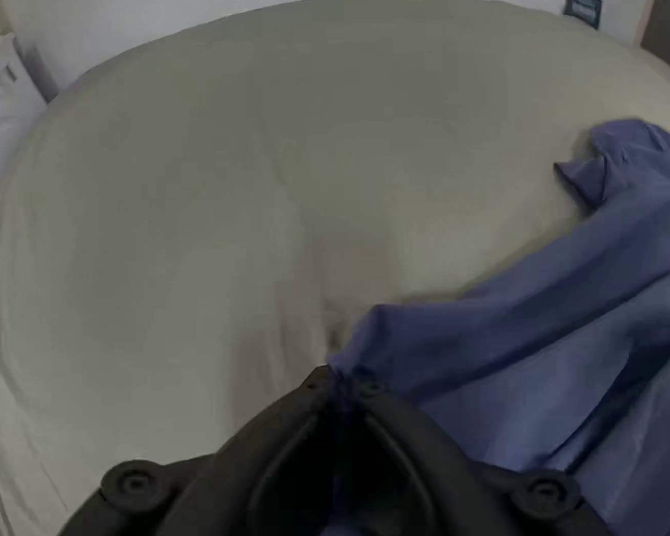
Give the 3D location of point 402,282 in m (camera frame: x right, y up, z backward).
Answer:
(0.032, -0.007, -0.137)

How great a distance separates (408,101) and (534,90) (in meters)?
0.147

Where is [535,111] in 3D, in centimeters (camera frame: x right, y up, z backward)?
(17.7, 13.6, -18.8)

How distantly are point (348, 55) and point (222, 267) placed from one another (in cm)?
27.0

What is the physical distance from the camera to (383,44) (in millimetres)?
276

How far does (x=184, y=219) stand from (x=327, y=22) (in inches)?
16.78

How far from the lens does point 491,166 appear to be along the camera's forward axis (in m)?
0.162

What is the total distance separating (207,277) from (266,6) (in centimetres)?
84.7

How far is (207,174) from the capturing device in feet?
0.605

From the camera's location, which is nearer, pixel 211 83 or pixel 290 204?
pixel 290 204

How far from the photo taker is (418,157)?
0.557 feet

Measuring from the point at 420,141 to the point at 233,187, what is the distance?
0.128 metres

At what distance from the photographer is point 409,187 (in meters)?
0.159

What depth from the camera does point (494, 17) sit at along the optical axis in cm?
37.5

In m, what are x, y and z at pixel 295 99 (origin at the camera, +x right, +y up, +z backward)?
(-0.035, 0.145, -0.220)

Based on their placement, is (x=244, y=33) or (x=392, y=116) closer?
(x=392, y=116)

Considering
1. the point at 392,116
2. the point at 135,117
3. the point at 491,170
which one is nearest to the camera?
the point at 491,170

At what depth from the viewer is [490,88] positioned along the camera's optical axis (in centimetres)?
20.9

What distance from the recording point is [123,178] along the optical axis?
0.667 feet

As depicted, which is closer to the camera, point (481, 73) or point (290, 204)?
point (290, 204)

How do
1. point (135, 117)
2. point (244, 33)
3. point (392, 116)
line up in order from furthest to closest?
1. point (244, 33)
2. point (135, 117)
3. point (392, 116)

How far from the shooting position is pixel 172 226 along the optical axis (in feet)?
0.545

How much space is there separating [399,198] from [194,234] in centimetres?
12.3
